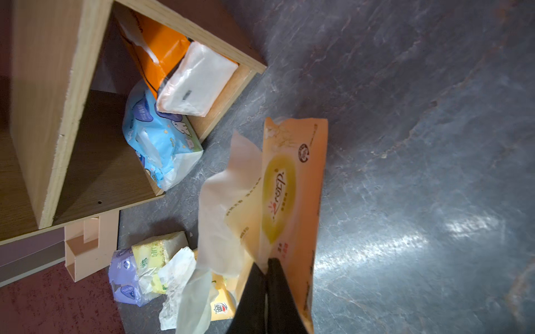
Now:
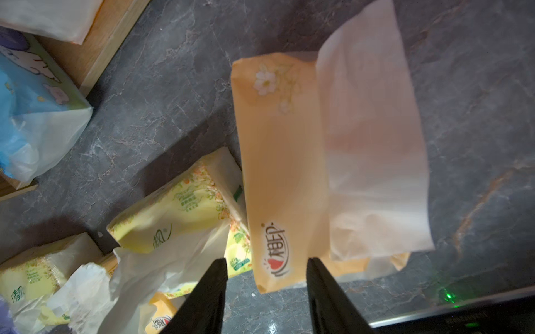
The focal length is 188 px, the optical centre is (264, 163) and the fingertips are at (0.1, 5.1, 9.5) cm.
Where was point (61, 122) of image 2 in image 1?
[188, 158]
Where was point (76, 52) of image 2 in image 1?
[201, 120]
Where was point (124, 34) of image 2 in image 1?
[226, 110]
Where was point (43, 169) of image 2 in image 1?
[173, 184]
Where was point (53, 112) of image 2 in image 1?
[186, 153]
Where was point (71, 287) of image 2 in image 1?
[172, 265]
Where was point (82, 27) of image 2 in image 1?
[207, 109]
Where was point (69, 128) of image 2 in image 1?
[191, 161]
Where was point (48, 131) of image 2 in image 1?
[182, 163]
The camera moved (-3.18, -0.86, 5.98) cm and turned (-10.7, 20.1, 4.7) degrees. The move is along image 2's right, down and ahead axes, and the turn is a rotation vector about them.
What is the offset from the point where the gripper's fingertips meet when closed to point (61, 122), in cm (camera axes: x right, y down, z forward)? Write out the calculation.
In image 1: (188, 158)
Lens distortion: small
Without the rotation = (188, 158) rotated by (10.7, -20.1, -4.7) degrees = (89, 127)
Disparity in x = 89 - 61 = 28 px
Pixels from centre = 89 - 264 = -175 px
Depth = (focal length · move right - pixels from centre · move ahead) / disparity = (188 · (-3.18) - (-175) · 5.98) / 28 = (-597.84 - (-1046.5)) / 28 = 448.66 / 28 = 16.0 cm
Right of the camera ≈ -17.4 cm
Down from the camera ≈ -3.3 cm
From the fingertips = (right, down, depth) - fingertips = (-17.4, -3.3, 16.0) - (0.1, 5.1, 9.5) = (-17.5, -8.4, 6.5) cm
Between the fingers? no
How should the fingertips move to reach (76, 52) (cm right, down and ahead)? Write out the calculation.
In image 1: (201, 120)
Lens distortion: small
Without the rotation = (201, 120) rotated by (10.7, -20.1, -4.7) degrees = (99, 76)
Disparity in y = 76 - 52 = 24 px
Pixels from centre = 76 - 163 = -87 px
Depth = (focal length · move down - pixels from centre · move ahead) / disparity = (188 · (-0.86) - (-87) · 5.98) / 24 = (-161.68 - (-520.26)) / 24 = 358.58 / 24 = 14.9 cm
Right of the camera ≈ -15.0 cm
Down from the camera ≈ -8.3 cm
From the fingertips = (right, down, depth) - fingertips = (-15.0, -8.3, 14.9) - (0.1, 5.1, 9.5) = (-15.1, -13.4, 5.4) cm
Between the fingers? no
